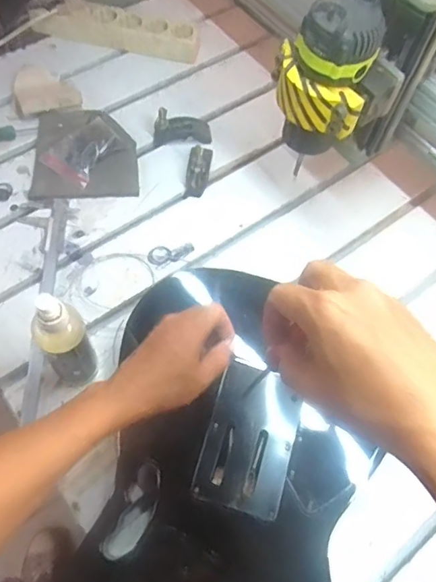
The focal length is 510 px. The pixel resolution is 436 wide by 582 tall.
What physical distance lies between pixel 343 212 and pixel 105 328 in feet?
1.251

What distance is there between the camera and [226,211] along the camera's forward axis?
2.431ft

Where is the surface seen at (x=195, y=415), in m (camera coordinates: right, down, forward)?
(-0.024, 0.131, 0.540)

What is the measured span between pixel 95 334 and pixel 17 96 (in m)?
0.404

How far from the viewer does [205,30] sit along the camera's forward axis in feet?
2.983

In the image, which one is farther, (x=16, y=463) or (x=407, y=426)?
(x=16, y=463)

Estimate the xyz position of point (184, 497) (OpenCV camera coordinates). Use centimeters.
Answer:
(-3.3, 20.3, 50.6)

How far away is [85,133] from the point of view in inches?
29.10

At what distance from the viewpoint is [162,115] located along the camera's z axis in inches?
29.81

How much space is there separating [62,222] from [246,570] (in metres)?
0.483

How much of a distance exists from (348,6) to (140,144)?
15.57 inches

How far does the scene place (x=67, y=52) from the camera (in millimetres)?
856

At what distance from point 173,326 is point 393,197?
1.518 ft

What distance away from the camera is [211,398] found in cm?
54.5

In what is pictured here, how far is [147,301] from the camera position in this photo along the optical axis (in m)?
0.595

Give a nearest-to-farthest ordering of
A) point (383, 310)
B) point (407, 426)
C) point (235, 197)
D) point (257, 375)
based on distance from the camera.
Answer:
1. point (407, 426)
2. point (383, 310)
3. point (257, 375)
4. point (235, 197)

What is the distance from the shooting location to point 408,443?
0.255 metres

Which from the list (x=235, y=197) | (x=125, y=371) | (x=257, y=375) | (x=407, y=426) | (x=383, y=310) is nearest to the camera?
(x=407, y=426)

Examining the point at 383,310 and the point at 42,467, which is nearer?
the point at 383,310

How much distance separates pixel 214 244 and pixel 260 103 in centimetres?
28.8

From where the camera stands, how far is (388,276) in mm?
716

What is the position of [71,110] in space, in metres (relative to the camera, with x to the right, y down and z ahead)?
(-0.225, -0.277, 0.787)
